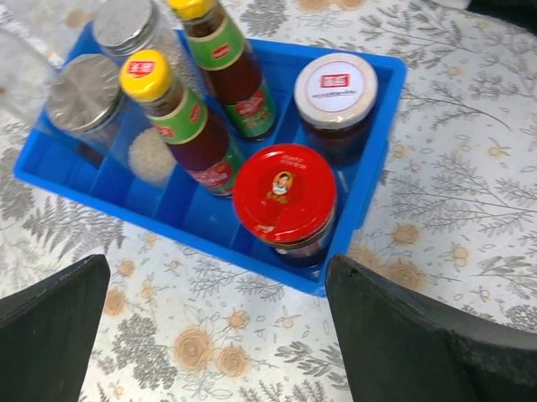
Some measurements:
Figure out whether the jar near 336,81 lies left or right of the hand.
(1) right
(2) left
1
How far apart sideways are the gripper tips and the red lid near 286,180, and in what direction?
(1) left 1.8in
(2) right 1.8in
2
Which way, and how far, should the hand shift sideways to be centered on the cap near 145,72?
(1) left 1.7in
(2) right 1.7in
1
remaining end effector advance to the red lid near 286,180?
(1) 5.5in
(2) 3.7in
2
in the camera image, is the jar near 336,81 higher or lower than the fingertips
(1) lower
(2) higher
2
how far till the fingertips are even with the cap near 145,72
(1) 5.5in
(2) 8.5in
1
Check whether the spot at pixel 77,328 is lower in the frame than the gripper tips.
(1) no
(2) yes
2
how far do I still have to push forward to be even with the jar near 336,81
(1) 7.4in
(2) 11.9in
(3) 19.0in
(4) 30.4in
1
